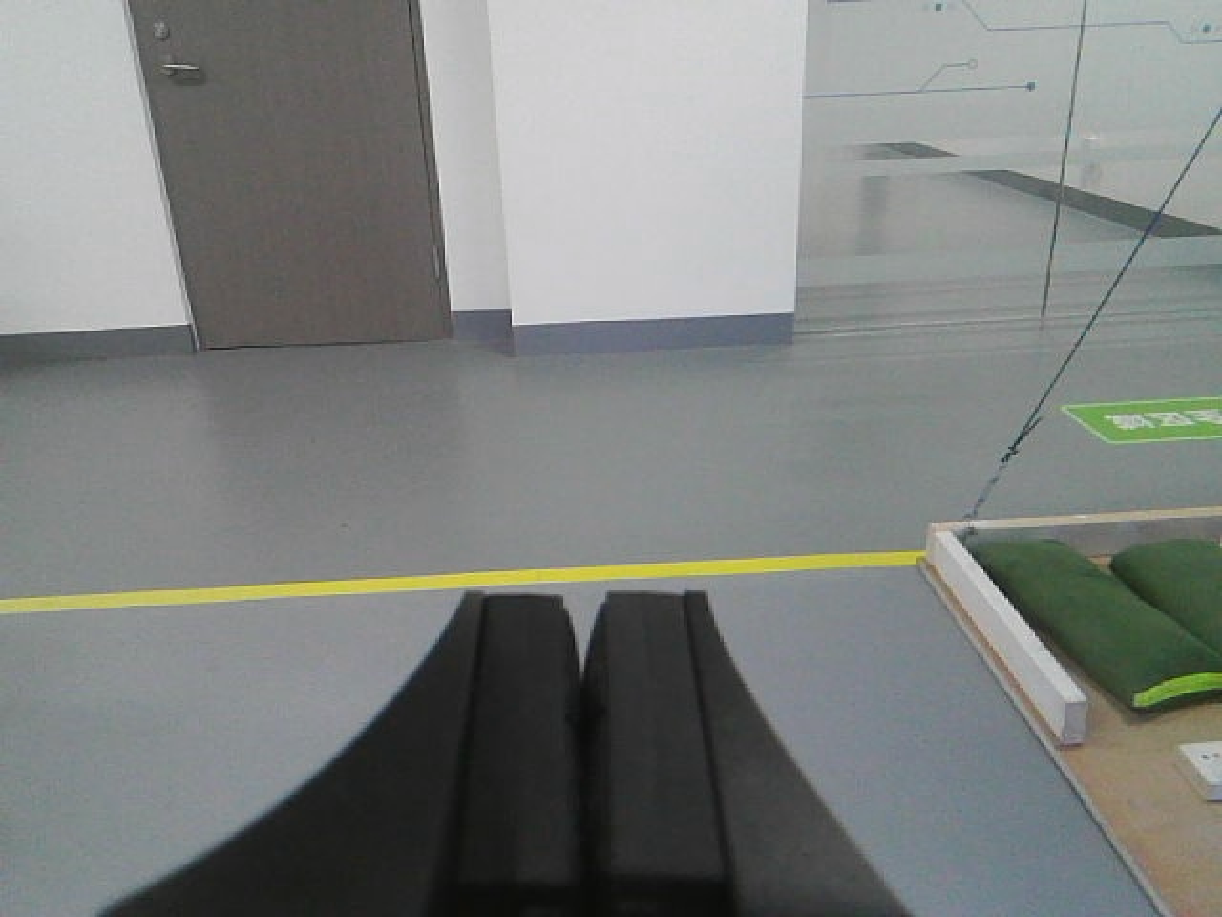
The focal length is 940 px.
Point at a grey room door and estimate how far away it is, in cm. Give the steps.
Location: (296, 172)
Opposite edges: (164, 182), (432, 154)
Apparent span = √((432 - 164)² + (182 - 154)²) = 269 px
Real span ≈ 89.5 cm
Depth = focal length × real span / apparent span = 940 × 89.5 / 269 = 312.8 cm
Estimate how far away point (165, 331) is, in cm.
336.3
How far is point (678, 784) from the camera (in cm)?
8.9
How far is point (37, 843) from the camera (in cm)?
128.4
